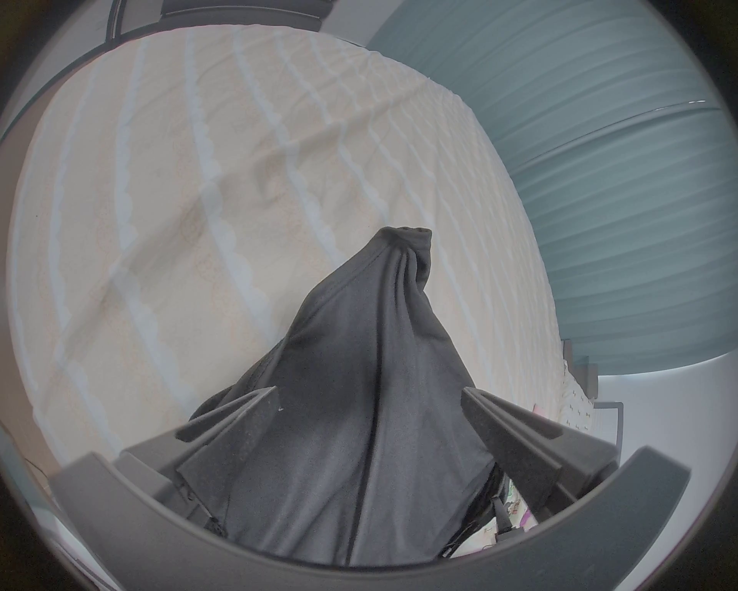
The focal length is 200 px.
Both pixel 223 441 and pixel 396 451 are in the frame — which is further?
pixel 396 451

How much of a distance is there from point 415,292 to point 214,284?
6.89 inches

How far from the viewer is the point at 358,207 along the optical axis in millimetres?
192

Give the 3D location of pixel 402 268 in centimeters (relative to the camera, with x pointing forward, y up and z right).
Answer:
(19.4, 2.6, 3.4)

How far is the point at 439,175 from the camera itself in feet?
1.013

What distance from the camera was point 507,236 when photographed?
469 millimetres

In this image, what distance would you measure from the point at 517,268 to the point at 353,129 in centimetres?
53.0

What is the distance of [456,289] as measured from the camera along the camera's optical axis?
268 millimetres

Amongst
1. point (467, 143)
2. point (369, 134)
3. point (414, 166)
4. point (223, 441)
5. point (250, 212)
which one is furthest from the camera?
point (467, 143)

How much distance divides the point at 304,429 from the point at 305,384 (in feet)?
0.118

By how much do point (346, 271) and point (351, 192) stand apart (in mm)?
87

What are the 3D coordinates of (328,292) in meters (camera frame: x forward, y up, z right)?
(0.157, 0.002, -0.032)

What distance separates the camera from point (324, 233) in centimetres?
16.8

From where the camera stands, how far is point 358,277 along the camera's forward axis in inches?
6.92

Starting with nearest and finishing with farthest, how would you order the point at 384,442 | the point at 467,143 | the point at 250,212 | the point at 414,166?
the point at 250,212, the point at 384,442, the point at 414,166, the point at 467,143

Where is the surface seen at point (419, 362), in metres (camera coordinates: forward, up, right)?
(0.200, -0.070, 0.055)

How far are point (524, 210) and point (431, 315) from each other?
984mm

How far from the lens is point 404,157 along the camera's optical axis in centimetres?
25.9

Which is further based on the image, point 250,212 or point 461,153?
point 461,153

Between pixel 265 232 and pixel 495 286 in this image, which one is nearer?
pixel 265 232

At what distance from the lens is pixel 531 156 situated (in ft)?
2.691

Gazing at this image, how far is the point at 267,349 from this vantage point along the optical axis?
0.130 meters

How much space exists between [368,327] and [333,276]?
52 millimetres
